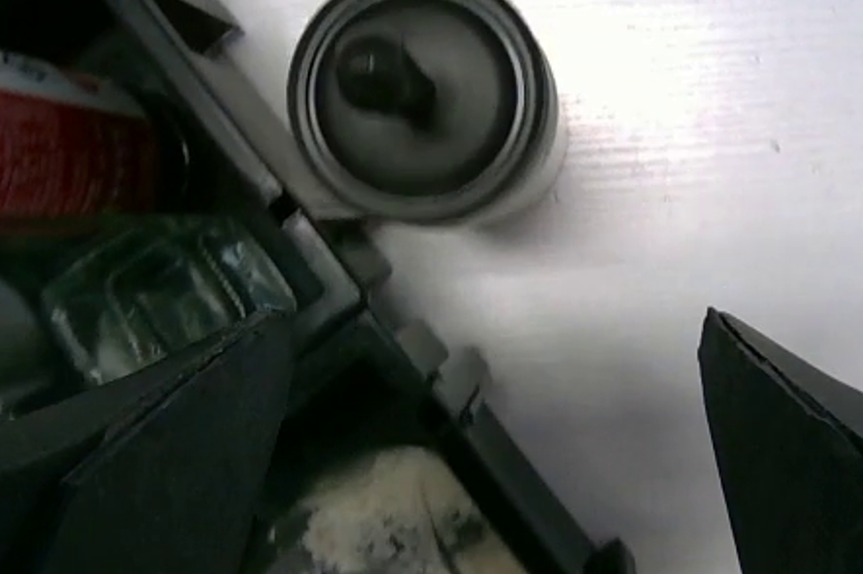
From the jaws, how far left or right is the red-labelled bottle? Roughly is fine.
125mm to the left
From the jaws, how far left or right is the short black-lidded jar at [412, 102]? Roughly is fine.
18mm to the left
